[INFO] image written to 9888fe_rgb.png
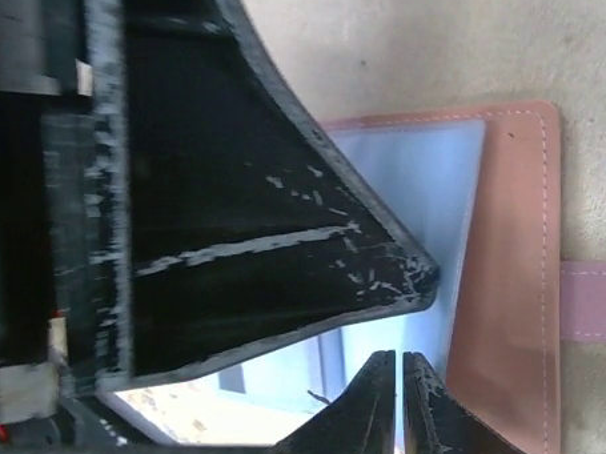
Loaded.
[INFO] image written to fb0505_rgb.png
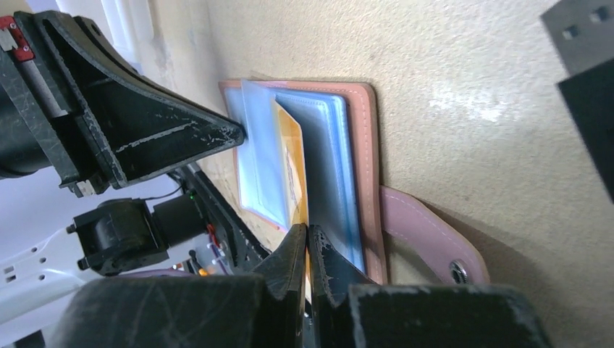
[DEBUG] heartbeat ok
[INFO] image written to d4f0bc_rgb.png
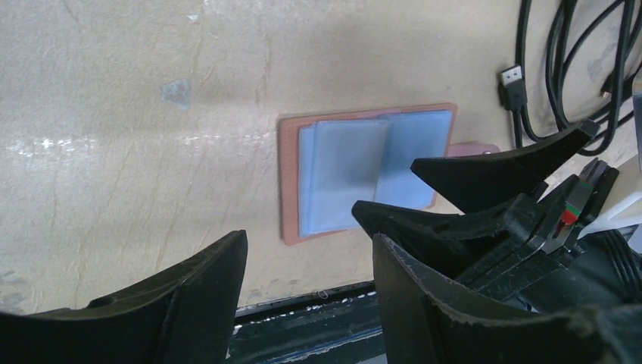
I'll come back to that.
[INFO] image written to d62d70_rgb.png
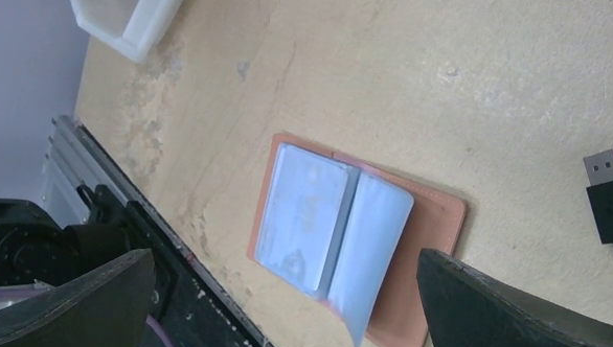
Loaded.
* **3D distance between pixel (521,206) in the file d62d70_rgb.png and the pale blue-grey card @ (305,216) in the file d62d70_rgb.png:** 13.9 centimeters.
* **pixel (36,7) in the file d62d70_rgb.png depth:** 58.6 centimeters.
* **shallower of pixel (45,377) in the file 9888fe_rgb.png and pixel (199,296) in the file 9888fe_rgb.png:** Pixel (45,377) in the file 9888fe_rgb.png.
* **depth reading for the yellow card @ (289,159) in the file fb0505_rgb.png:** 15.6 centimeters.
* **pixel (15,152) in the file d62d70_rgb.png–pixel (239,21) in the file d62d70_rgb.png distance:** 46.9 centimeters.
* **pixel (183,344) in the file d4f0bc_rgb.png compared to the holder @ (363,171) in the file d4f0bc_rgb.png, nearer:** Pixel (183,344) in the file d4f0bc_rgb.png.
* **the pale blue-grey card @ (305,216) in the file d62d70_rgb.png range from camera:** 31.7 centimeters.
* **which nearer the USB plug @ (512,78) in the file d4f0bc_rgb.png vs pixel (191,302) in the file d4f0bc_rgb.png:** Pixel (191,302) in the file d4f0bc_rgb.png.
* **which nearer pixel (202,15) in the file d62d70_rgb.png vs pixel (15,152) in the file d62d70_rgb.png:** Pixel (202,15) in the file d62d70_rgb.png.
